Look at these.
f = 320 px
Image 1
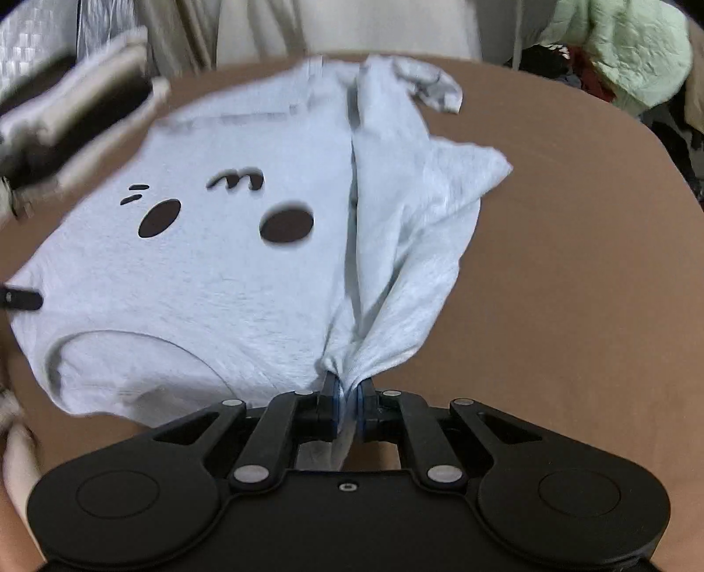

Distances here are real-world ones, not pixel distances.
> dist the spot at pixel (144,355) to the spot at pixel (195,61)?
About 153 cm
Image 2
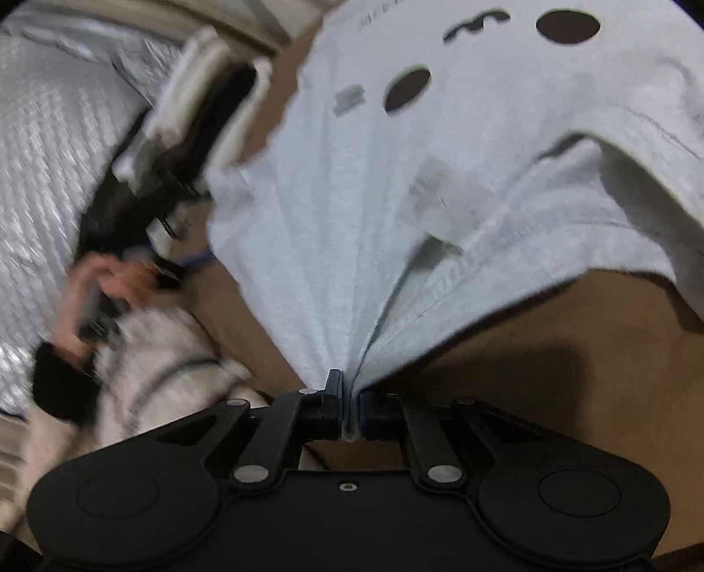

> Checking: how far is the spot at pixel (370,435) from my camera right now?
About 9 cm
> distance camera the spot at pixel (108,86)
About 82 cm
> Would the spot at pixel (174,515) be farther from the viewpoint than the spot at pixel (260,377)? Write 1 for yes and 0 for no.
0
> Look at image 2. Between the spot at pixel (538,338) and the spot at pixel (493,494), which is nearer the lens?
The spot at pixel (493,494)
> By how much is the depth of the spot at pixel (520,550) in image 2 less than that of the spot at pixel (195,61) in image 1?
101 cm
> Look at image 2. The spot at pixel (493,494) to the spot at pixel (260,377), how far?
About 22 cm
